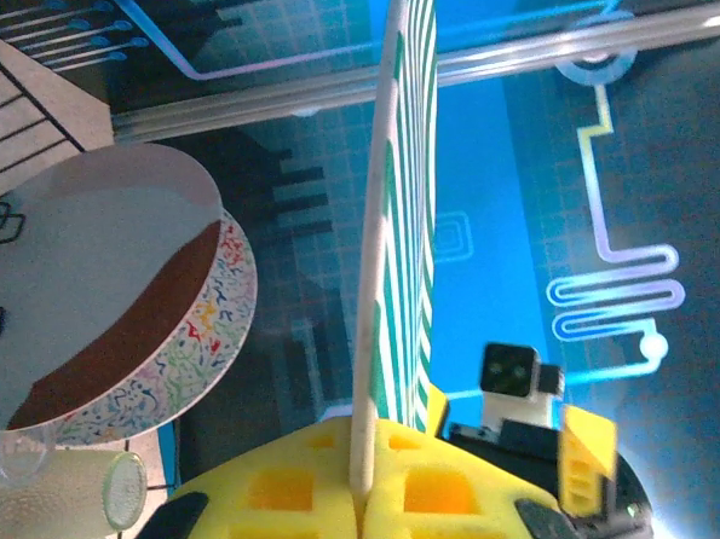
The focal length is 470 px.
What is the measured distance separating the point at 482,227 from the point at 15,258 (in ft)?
1.94

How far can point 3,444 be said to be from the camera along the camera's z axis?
0.30 metres

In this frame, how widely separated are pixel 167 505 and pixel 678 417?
2.745 ft

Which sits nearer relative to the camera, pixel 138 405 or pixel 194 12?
pixel 138 405

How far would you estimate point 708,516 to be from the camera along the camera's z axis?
27.57 inches

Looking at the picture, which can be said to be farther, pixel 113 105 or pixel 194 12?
pixel 113 105

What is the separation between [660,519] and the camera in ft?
2.31

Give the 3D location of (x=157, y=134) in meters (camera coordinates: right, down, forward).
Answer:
(-0.326, -0.218, 0.751)

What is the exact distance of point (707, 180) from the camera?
704 millimetres

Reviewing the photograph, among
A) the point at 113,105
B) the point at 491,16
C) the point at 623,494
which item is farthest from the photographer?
the point at 113,105

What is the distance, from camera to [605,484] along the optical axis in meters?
0.26

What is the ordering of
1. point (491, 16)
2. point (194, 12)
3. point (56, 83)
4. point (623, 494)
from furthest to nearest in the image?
point (491, 16), point (56, 83), point (194, 12), point (623, 494)

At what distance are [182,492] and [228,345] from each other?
13.49 inches

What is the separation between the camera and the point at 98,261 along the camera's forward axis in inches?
13.75

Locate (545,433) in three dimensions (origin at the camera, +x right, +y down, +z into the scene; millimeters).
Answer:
(130, 115, 330)

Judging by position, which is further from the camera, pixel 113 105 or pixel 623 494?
pixel 113 105

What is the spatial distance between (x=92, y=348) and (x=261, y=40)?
45.8 centimetres

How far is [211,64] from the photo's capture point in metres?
0.64

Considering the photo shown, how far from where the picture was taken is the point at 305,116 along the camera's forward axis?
0.75 meters

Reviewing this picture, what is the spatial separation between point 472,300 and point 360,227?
0.21 m

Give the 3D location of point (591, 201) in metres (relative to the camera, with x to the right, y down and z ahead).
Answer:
(0.350, -0.104, 0.717)

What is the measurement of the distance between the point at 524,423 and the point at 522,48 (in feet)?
1.95

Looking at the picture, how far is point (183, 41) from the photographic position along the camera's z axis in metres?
0.57
